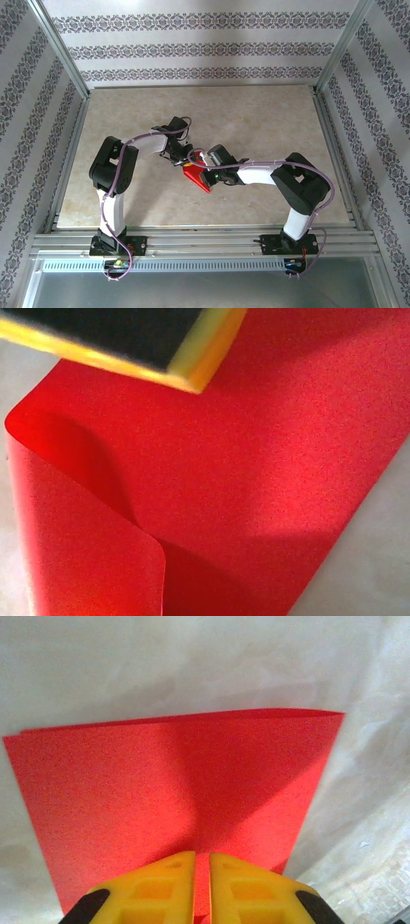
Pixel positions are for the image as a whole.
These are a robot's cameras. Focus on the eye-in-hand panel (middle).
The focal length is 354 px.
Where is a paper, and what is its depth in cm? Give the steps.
Location: (87, 561)
Edges: (13, 475), (389, 459)
Span in pixels = √((389 - 13)² + (475 - 459)²) = 376 px
Physical span ≈ 10.8 cm
Depth = focal length · physical span / span in pixels = 354 · 10.8 / 376 = 10.2 cm
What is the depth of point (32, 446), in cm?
11.4
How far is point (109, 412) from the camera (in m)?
0.11
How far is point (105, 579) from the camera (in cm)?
10.0
